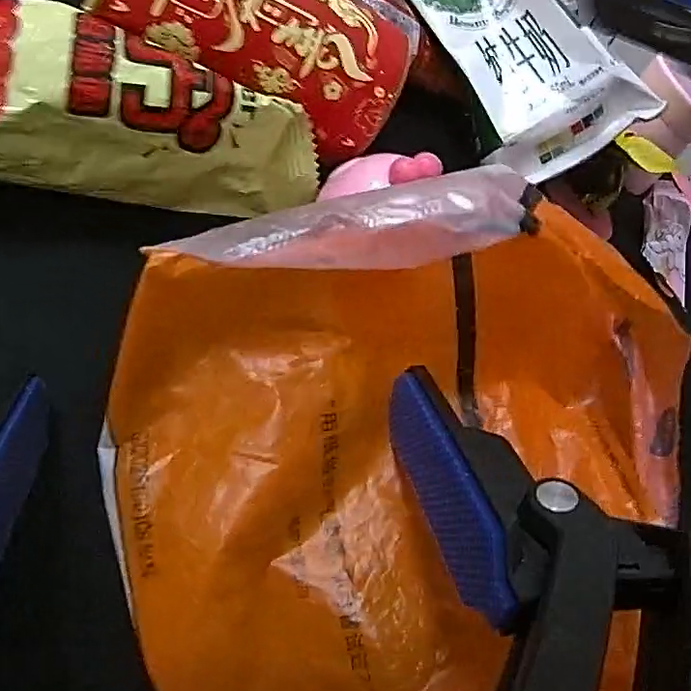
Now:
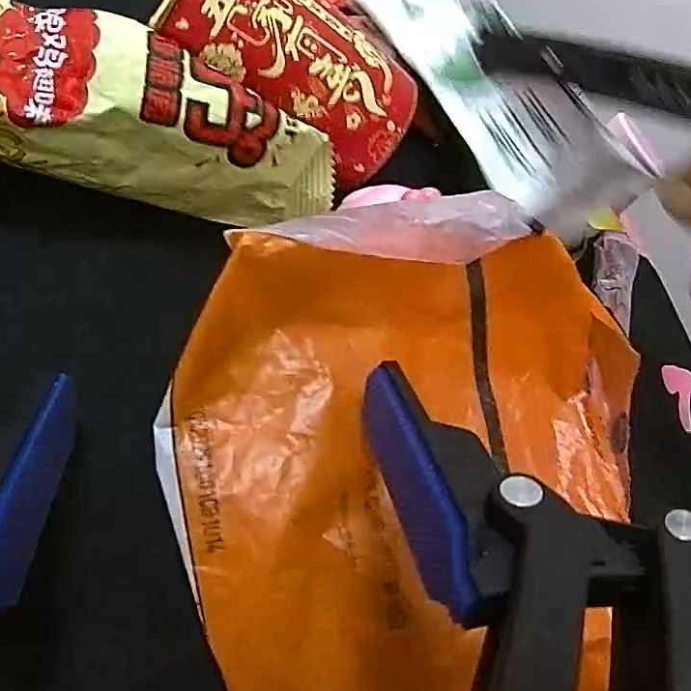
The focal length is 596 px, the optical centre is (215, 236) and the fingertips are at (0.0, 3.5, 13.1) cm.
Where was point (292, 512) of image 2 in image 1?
[228, 539]
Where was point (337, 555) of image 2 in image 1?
[287, 583]
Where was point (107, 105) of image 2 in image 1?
[29, 102]
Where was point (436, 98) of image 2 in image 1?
[448, 52]
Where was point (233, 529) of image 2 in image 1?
[165, 554]
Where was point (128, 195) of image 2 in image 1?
[81, 193]
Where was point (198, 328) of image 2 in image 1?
[124, 349]
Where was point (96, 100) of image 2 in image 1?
[16, 97]
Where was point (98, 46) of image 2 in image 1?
[16, 38]
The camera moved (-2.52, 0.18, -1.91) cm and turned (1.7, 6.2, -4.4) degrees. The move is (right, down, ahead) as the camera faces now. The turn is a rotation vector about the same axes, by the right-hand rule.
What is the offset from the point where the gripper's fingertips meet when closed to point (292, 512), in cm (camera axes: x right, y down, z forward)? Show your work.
In image 1: (228, 539)
Lens distortion: large, but it mostly cancels out here
Corrected for the turn = (228, 539) rotated by (-1.7, -6.2, 4.4) degrees = (139, 561)
Disparity in x = 139 − 292 = -153 px
Pixels from centre = 139 − 215 = -76 px
Depth = (focal length × move right − pixels from centre × move ahead) ÷ disparity = (596 × (-2.52) − (-76) × (-1.91)) ÷ (-153) = (-1501.92 − 145.16) ÷ (-153) = -1647.08 ÷ (-153) = 10.8 cm
Right of the camera ≈ 1.5 cm
Down from the camera ≈ 5.5 cm
Offset = (right, down, depth) − fingertips = (1.5, 5.5, 10.8) − (0.0, 3.5, 13.1) = (1.5, 2.0, -2.3) cm
If I closed now, would that point be between the fingertips? maybe
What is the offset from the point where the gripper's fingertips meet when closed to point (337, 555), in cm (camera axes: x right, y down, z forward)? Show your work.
In image 1: (287, 583)
Lens distortion: large, but it mostly cancels out here
Corrected for the turn = (287, 583) rotated by (-1.7, -6.2, 4.4) degrees = (195, 607)
Disparity in x = 195 − 337 = -142 px
Pixels from centre = 195 − 215 = -20 px
Depth = (focal length × move right − pixels from centre × move ahead) ÷ disparity = (596 × (-2.52) − (-20) × (-1.91)) ÷ (-142) = (-1501.92 − 38.2) ÷ (-142) = -1540.12 ÷ (-142) = 10.8 cm
Right of the camera ≈ 2.5 cm
Down from the camera ≈ 6.6 cm
Offset = (right, down, depth) − fingertips = (2.5, 6.6, 10.8) − (0.0, 3.5, 13.1) = (2.5, 3.1, -2.3) cm
If I closed now, would that point be between the fingertips? no
